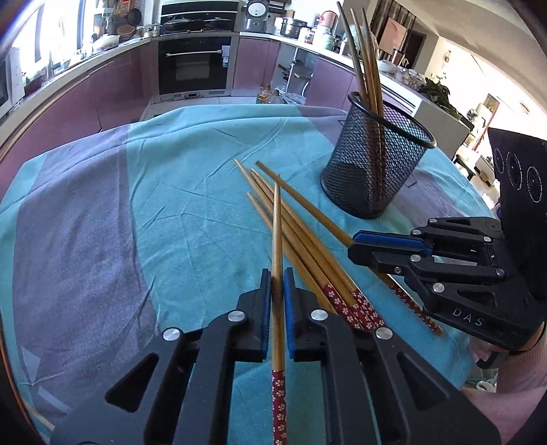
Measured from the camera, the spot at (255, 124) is 243 mm away.
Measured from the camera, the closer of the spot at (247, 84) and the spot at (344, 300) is the spot at (344, 300).
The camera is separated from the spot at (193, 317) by 108 mm.
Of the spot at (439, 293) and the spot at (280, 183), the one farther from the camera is the spot at (280, 183).
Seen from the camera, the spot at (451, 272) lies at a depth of 82 mm.
